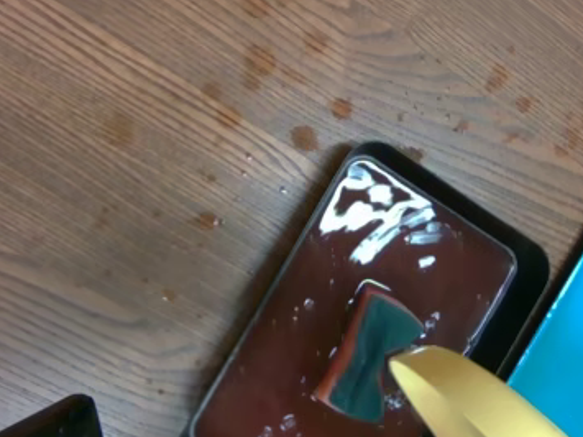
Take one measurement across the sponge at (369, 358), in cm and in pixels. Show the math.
Real size ≈ 9.6 cm
Edges: (344, 415), (396, 300)
Size in pixels = √((396 − 344)² + (415 − 300)²) = 126 px
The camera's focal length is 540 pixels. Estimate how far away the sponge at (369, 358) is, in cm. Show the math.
Depth = focal length × real size ÷ size in pixels = 540 × 9.6 ÷ 126 = 41.1 cm
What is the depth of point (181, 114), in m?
0.384
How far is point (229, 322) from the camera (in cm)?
39.9
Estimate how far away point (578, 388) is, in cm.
47.6
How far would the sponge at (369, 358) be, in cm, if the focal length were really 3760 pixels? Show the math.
Depth = focal length × real size ÷ size in pixels = 3760 × 9.6 ÷ 126 = 286.5 cm
